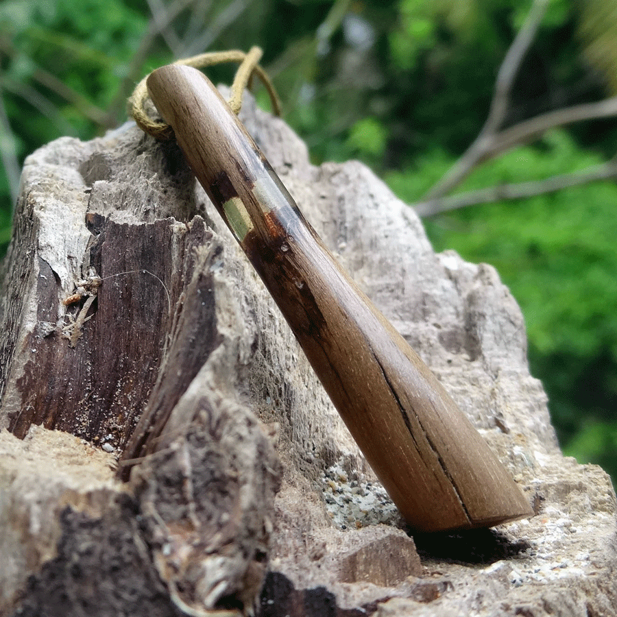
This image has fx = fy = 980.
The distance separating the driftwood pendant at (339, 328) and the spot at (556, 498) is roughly 3.5 cm.
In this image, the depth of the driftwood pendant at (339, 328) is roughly 10.8 cm.
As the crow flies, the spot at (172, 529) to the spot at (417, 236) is 8.2 cm.
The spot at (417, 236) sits 15.8 cm from the camera.
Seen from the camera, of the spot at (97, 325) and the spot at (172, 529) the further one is the spot at (97, 325).
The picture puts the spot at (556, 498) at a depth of 11.8 cm.
